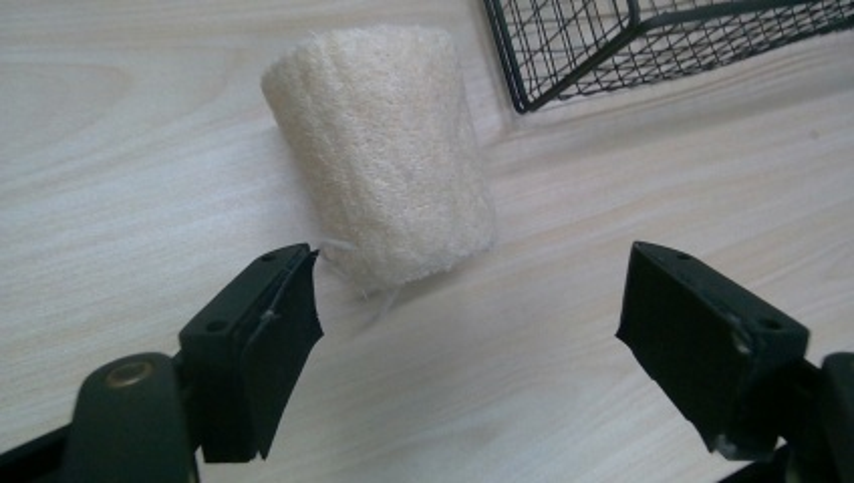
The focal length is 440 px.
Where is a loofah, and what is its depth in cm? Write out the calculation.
Position in the image: (363, 91)
Endpoints: (346, 30), (424, 274)
Apparent span = √((424 − 346)² + (274 − 30)²) = 256 px
Actual span ≈ 7.2 cm
Depth = focal length × actual span / apparent span = 440 × 7.2 / 256 = 12.4 cm
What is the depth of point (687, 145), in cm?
22.8
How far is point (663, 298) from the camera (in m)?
0.084
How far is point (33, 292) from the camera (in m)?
0.151
